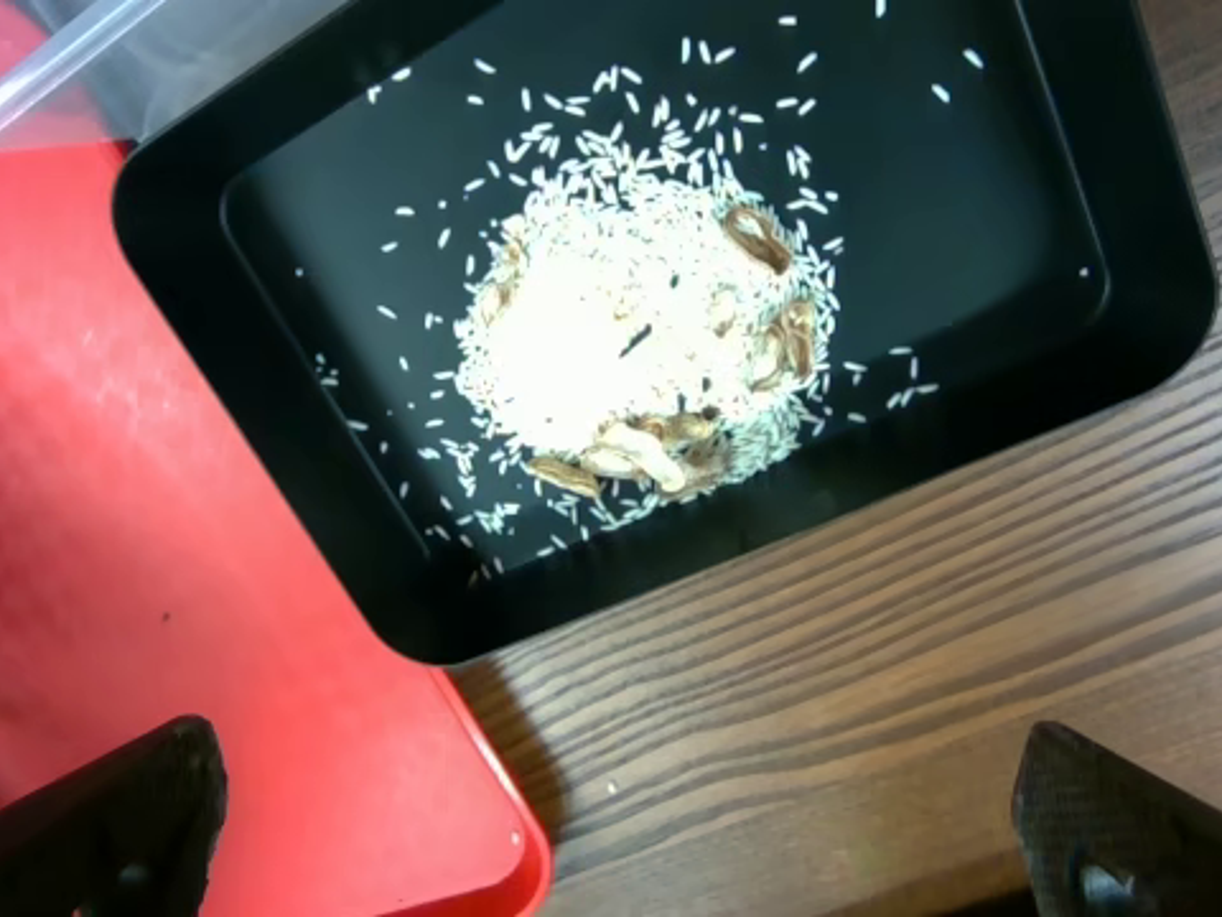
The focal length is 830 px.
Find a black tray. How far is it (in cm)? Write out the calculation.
Pixel: (1024, 266)
Edges: (227, 402), (1147, 48)
Apparent size = sqrt((1147 - 227)^2 + (402 - 48)^2) = 986 px
Real size ≈ 27.0 cm
Distance from the camera = focal length * real size / apparent size = 830 * 27.0 / 986 = 22.7 cm
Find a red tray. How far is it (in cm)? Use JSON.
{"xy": [75, 587], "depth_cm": 33.9}
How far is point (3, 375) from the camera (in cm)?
30.8
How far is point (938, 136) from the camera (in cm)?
24.0
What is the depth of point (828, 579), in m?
0.298
